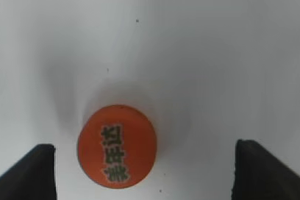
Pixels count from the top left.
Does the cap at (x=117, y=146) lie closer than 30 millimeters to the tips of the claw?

Yep.

